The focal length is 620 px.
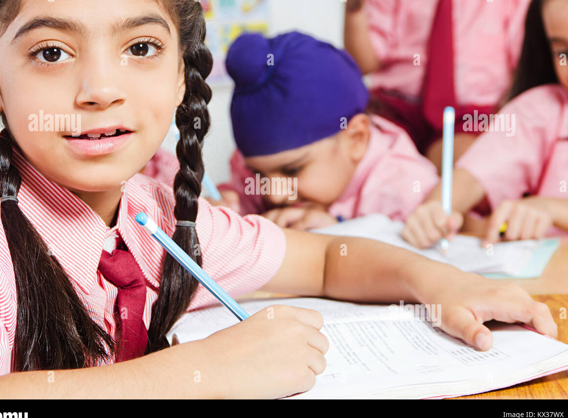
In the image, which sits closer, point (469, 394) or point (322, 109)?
point (469, 394)

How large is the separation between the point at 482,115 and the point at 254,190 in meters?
0.53

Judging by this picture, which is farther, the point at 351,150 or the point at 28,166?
the point at 351,150

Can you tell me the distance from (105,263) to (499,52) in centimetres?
109

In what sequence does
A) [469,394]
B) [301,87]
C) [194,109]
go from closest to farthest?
1. [469,394]
2. [194,109]
3. [301,87]

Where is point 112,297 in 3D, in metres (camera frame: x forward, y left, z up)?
(0.62, 0.18, -0.09)

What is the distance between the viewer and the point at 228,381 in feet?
1.49

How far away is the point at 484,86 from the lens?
1.39 m

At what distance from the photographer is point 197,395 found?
439 millimetres

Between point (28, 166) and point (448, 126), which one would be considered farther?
point (448, 126)

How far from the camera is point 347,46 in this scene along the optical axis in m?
1.54

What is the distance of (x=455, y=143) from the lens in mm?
1389

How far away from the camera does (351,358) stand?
0.53 m

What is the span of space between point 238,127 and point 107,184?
660mm

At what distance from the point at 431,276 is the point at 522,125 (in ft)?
2.48

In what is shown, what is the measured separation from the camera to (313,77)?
1178 mm

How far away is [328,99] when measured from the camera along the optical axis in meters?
1.20

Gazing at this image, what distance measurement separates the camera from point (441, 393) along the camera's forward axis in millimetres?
464

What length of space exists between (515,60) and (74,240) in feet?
3.64

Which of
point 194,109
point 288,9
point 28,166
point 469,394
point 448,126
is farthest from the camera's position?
point 288,9

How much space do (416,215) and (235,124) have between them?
408 mm

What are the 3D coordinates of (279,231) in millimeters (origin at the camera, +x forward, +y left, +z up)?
(786, 6, -29)

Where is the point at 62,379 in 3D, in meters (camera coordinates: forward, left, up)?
(0.42, 0.15, -0.12)
